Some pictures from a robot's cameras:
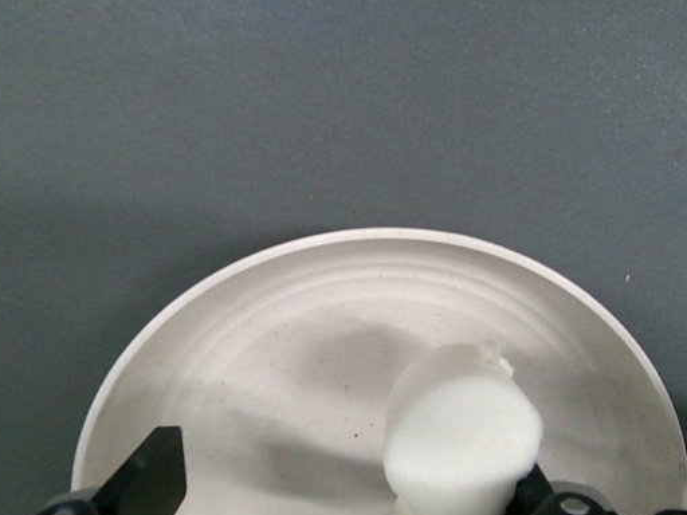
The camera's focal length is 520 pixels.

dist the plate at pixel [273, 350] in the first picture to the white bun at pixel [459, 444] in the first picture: 81 mm
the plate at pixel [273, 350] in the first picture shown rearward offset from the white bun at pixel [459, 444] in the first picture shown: 62 mm
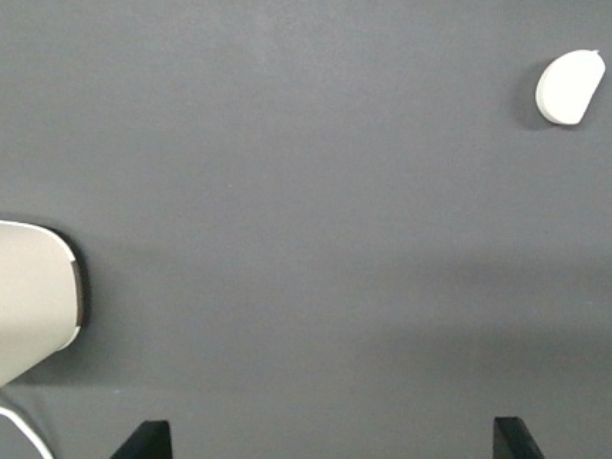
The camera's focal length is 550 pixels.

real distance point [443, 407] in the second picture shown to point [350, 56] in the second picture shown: 360 mm
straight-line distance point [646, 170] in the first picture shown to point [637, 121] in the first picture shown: 17 mm
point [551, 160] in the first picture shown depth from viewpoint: 171 mm
